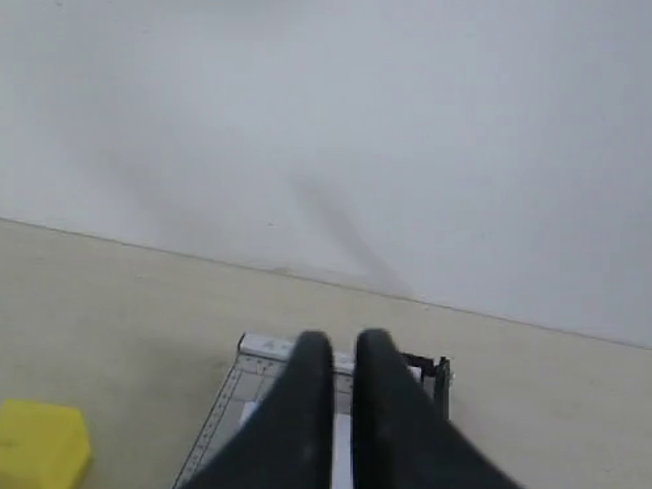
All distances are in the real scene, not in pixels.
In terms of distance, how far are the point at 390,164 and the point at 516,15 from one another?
178mm

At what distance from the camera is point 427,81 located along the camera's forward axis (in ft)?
1.808

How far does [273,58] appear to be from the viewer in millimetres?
580

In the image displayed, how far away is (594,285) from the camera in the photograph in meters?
0.624

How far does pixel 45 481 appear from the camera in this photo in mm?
475

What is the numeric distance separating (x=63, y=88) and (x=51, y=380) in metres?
0.291

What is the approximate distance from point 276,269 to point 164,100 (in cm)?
22.1

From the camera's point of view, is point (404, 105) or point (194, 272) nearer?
point (404, 105)

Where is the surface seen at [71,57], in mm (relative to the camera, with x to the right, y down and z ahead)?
(-252, -186, 644)

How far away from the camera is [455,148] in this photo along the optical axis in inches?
22.87

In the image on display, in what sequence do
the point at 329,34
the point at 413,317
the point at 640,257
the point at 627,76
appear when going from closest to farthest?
the point at 627,76
the point at 329,34
the point at 640,257
the point at 413,317

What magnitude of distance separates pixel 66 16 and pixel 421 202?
384 millimetres

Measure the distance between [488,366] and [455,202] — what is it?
0.528 feet

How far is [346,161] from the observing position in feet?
2.044

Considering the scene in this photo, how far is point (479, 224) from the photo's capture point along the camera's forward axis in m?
0.622

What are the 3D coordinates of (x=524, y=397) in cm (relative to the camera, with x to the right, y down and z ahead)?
(18.1, 14.0, 59.7)

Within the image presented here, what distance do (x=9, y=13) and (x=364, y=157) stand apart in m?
0.373

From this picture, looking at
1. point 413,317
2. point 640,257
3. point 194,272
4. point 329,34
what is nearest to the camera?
point 329,34

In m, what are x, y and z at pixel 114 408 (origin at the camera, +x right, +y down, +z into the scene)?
(-0.184, 0.142, 0.586)

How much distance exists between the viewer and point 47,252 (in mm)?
765

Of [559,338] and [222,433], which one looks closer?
[222,433]

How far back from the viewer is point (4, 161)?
75.8cm

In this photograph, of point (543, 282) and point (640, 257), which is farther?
point (543, 282)
